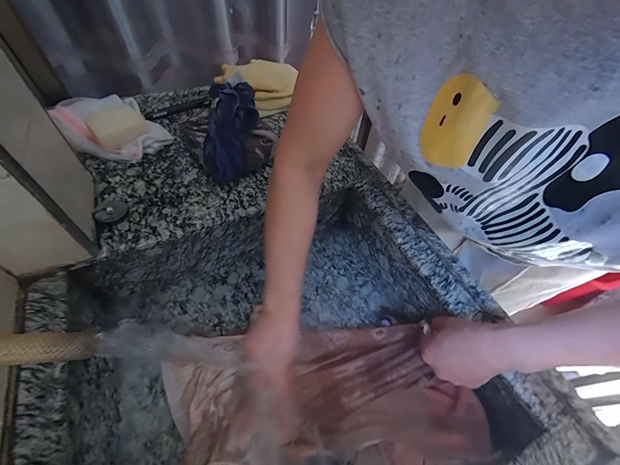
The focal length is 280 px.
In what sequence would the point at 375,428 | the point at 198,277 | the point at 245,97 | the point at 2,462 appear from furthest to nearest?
the point at 198,277 > the point at 245,97 > the point at 375,428 > the point at 2,462

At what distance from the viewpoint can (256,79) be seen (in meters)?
0.620

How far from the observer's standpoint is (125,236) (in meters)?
0.417

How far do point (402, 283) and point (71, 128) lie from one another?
685 millimetres

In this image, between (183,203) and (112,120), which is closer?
(183,203)

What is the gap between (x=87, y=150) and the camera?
52.1 cm

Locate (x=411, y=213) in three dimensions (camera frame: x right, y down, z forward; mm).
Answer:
(172, -32, 471)

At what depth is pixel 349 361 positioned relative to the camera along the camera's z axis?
46.2 cm

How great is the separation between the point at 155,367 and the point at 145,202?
0.899 feet

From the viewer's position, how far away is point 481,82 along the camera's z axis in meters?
0.206

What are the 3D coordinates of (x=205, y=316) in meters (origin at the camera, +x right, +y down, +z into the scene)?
(-0.197, 0.158, 0.521)

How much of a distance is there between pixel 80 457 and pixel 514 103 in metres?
0.552

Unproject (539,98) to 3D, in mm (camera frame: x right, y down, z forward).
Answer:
(156, -91, 188)

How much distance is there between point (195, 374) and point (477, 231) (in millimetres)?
481

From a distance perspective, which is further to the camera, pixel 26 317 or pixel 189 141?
pixel 189 141

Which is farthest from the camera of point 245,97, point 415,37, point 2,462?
point 245,97

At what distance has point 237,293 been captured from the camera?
55.1 centimetres

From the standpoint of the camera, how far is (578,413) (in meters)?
0.316

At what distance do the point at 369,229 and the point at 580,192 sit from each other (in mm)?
340

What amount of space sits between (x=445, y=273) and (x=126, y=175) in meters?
0.562

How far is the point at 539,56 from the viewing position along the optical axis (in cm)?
18.6

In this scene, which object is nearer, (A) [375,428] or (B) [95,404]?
(B) [95,404]

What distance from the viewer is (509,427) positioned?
382 millimetres
